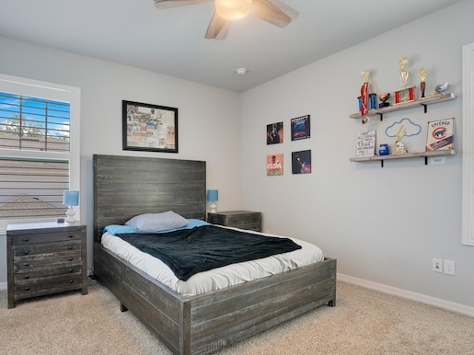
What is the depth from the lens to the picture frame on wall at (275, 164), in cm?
429.7
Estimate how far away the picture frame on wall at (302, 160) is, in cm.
391.2
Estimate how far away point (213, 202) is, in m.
4.371
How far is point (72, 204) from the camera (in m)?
3.148
